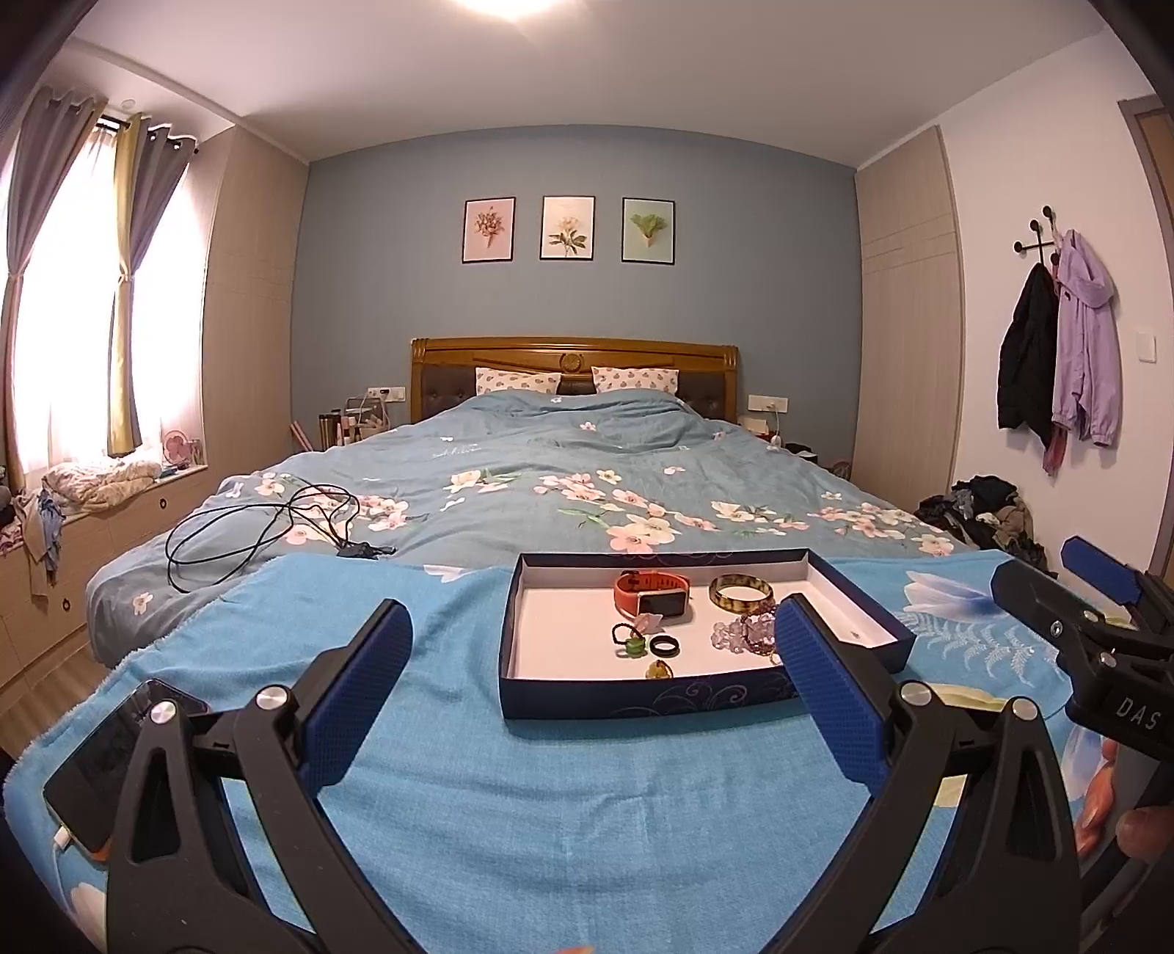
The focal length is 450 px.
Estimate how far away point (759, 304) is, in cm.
234.3
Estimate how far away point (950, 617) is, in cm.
32.0
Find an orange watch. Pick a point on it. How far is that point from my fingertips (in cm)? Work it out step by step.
Where the fingertips would meet: pixel (591, 591), depth ~ 13.1 cm
Orange watch: pixel (654, 597), depth ~ 35.3 cm
Forward = object depth - fingertip depth = 35.3 - 13.1 = 22.2 cm
Right of the fingertips ~ 5.0 cm
Down from the fingertips ~ 6.5 cm
Distance = sqrt(forward**2 + right**2 + down**2) = sqrt(22.2**2 + 5.0**2 + 6.5**2) = 23.7 cm
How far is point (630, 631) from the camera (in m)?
0.34
